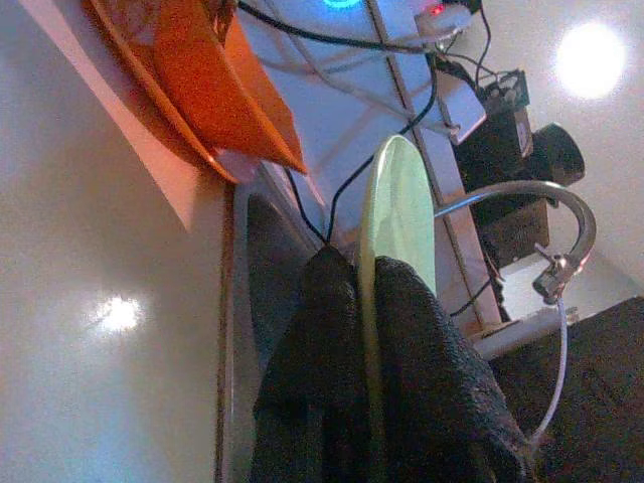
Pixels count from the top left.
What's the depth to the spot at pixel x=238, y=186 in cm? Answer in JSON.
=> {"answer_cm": 35.8}
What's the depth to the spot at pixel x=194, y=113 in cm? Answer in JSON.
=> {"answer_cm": 25.6}
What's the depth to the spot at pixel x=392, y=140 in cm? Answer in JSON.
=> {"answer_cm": 15.2}
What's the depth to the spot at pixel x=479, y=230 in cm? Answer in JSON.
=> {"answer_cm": 69.2}
